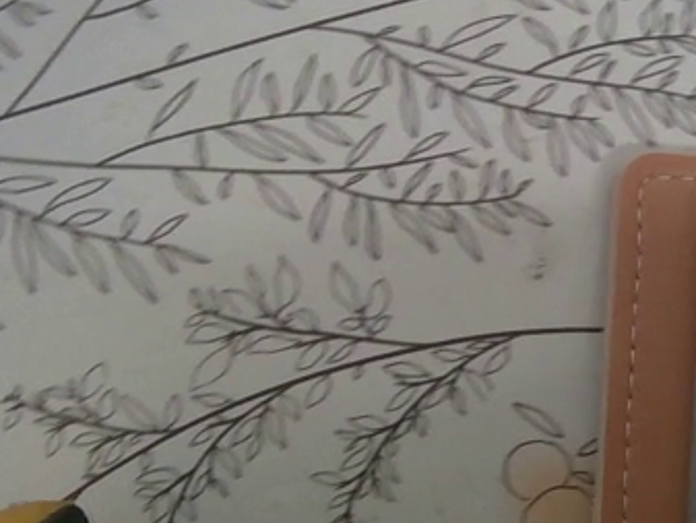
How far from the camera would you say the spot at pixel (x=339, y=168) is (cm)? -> Depth: 10.7 cm.
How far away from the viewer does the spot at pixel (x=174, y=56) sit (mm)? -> Roughly 110 mm.
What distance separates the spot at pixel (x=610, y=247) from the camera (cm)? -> Around 10.2 cm.
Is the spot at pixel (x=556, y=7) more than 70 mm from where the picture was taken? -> Yep
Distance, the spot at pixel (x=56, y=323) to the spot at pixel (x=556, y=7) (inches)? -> That's roughly 3.1 in.
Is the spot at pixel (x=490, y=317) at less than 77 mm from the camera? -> Nope
